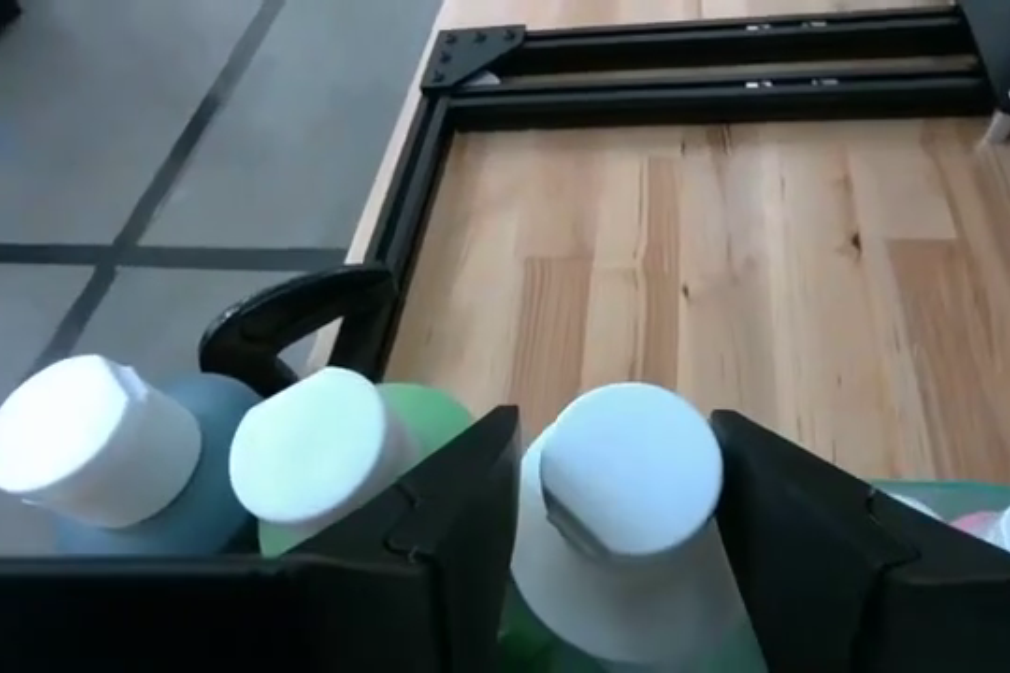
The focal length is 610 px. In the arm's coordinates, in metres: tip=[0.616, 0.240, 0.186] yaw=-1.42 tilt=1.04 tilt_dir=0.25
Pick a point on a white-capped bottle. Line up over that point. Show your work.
White-capped bottle: at (623, 470)
Spot straight below the gripper: (617, 448)
Error right in the picture ≈ 0.002 m
Error up in the picture ≈ -0.011 m
Picture right, in the arm's axes = (cos(yaw), sin(yaw)) = (cos(-1.42), sin(-1.42)) = (0.150, -0.989)
Picture up, in the arm's axes = (-sin(yaw), cos(yaw)) = (0.989, 0.150)
Move = error right × picture right + error up × picture up = 0.002 × (0.150, -0.989) + (-0.011) × (0.989, 0.150) = (-0.011, -0.004) m
Target = tip + move = (0.616, 0.240) + (-0.011, -0.004) = (0.605, 0.236) m
Length of the move = √((-0.011)² + (-0.004)²) = 0.012 m
Lined up to begin with (within 0.02 m)? 0.012 < 0.02, so yes
